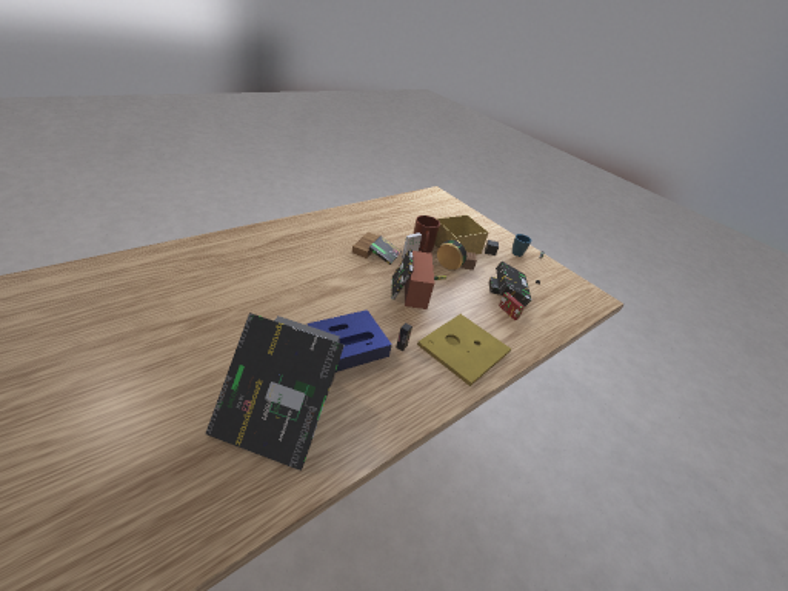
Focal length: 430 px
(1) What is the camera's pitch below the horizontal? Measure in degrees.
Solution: 38 degrees
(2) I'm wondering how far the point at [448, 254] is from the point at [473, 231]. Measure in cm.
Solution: 19.8 cm
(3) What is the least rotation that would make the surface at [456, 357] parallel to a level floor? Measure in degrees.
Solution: 1 degree
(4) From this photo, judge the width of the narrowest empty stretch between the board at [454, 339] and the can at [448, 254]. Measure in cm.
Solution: 19.2 cm
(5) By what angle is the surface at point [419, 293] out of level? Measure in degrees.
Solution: 90 degrees
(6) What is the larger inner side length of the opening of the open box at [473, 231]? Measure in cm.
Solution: 12.6 cm
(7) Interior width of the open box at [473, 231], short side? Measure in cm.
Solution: 10.8 cm
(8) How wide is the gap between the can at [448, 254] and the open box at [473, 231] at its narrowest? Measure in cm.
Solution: 2.0 cm
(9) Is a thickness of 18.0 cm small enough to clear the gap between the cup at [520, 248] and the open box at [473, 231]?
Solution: no
